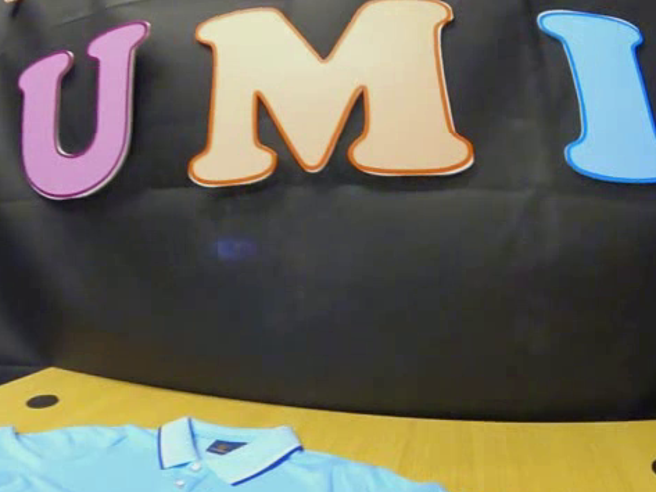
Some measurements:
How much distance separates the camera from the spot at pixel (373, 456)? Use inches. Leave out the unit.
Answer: 16.8
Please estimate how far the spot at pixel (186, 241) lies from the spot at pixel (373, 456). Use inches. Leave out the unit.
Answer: 15.6
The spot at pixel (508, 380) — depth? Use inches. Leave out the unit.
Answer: 20.4
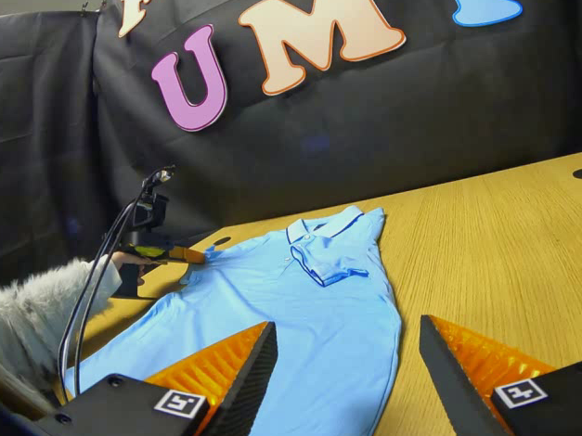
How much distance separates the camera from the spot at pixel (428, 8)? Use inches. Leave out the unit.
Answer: 17.2
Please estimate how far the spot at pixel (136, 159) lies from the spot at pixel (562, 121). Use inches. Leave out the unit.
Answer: 49.2
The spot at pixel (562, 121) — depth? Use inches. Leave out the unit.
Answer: 16.1
